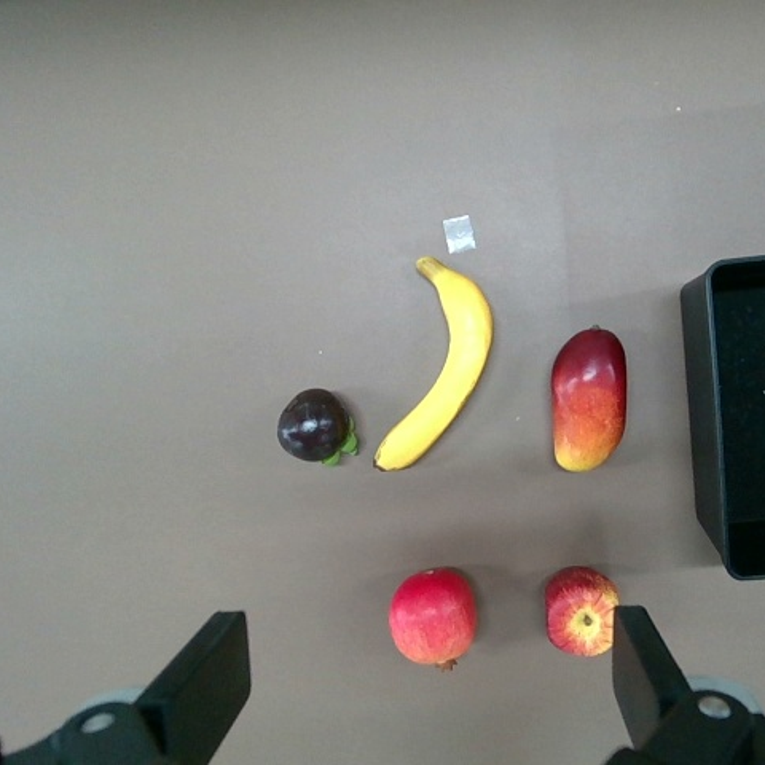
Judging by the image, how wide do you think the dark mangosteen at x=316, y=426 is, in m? 0.06 metres
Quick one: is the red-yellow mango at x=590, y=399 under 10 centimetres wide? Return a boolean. True
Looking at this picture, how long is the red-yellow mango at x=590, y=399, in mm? 115 millimetres
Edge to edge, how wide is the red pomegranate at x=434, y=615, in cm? 7 centimetres
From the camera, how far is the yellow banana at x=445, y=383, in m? 0.53 metres
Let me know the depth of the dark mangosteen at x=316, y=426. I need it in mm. 512 millimetres
